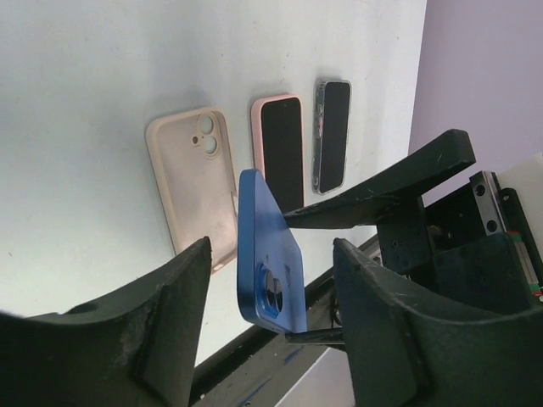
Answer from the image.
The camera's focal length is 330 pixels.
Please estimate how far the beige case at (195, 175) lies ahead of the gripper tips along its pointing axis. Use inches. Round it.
5 inches along the approach axis.
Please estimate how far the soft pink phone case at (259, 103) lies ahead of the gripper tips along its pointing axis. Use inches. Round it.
8 inches along the approach axis.
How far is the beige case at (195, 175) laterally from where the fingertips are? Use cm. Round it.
About 7 centimetres left, I think.
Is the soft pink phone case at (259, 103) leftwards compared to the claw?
yes
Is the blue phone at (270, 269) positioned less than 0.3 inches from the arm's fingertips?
no
